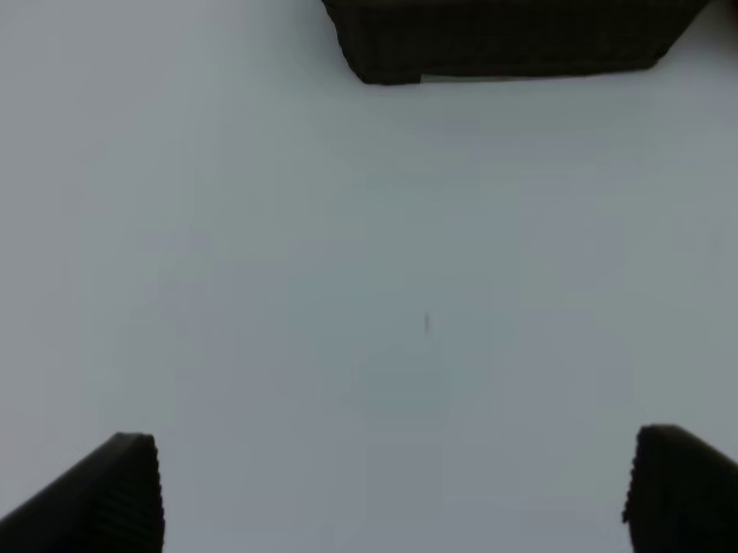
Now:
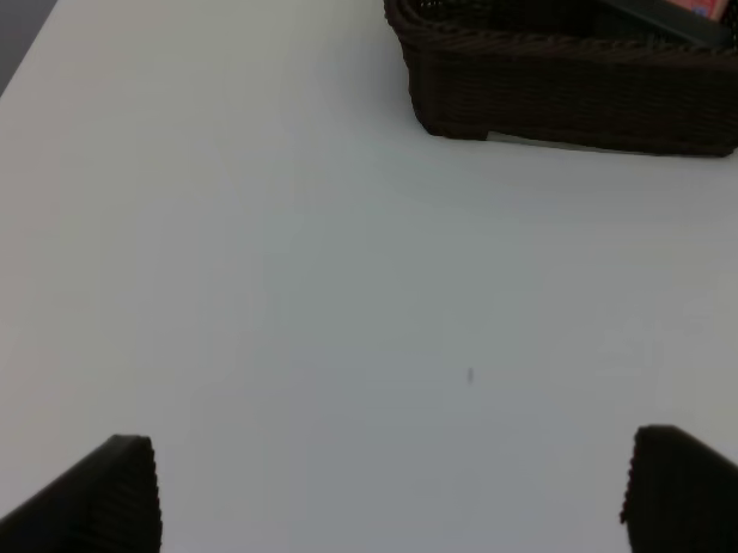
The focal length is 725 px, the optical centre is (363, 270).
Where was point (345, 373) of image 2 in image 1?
[312, 334]
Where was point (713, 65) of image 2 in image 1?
out of view
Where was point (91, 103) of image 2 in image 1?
[28, 97]
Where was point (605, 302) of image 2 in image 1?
[545, 231]
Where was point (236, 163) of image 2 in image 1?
[180, 140]
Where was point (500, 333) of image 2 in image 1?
[451, 275]
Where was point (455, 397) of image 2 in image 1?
[415, 341]
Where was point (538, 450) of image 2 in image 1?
[494, 379]
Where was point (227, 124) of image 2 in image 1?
[166, 101]
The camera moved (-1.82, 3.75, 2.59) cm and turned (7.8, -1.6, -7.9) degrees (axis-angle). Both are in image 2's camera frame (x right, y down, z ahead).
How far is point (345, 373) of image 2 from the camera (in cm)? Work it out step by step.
Same point in image 1: (312, 334)
Lens distortion: small
Without the rotation = (312, 334) rotated by (-7.8, 1.6, 7.9) degrees = (316, 428)
Shift in y = 428 - 373 = 55 px
Pixels from centre = 428 - 270 = 158 px
Depth = (focal length × move down - pixels from centre × move ahead) / shift = (725 × 3.75 - 158 × 2.59) / 55 = (2718.75 - 409.22) / 55 = 2309.53 / 55 = 42.0 cm
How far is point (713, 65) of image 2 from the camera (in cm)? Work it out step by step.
Same point in image 1: out of view, so can't triangulate
Depth ≈ 44.1 cm
